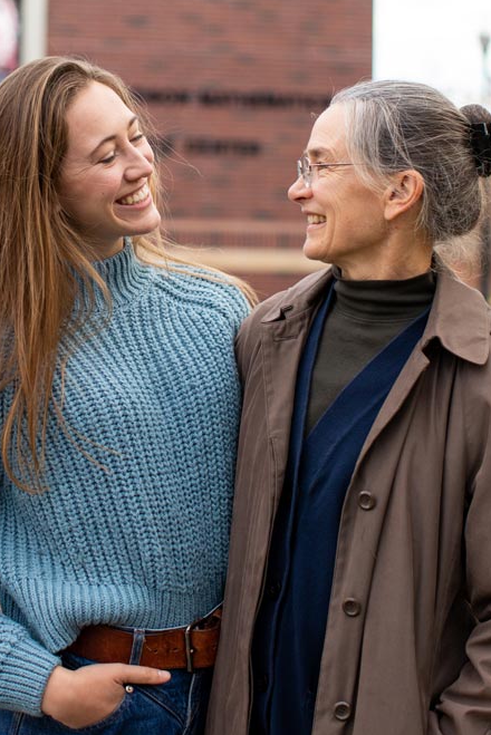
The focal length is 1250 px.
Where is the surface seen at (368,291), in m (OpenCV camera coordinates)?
(0.23, -0.14, 2.30)

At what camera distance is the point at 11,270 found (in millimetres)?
2256

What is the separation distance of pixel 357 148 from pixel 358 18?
18.4 metres

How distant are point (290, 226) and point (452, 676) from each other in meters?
17.9

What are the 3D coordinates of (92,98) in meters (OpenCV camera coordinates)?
(-0.29, -0.50, 2.32)

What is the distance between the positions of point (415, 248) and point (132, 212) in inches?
21.1

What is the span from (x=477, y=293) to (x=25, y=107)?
889mm

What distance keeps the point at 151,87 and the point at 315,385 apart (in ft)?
59.7

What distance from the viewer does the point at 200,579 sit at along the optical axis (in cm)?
232

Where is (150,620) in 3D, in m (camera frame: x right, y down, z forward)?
(-0.17, 0.46, 2.26)

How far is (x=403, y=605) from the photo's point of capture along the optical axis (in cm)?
207

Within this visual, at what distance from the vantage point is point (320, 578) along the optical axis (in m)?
2.20

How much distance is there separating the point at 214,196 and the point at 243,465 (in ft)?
58.5

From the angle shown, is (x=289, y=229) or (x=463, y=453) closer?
(x=463, y=453)

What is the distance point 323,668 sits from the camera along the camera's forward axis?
2127mm

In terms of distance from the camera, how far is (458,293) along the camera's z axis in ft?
7.42

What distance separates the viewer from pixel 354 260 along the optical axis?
2.32 m

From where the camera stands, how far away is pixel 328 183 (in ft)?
7.47

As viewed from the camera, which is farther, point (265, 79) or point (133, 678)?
point (265, 79)

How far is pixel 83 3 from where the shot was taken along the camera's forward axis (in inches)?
776
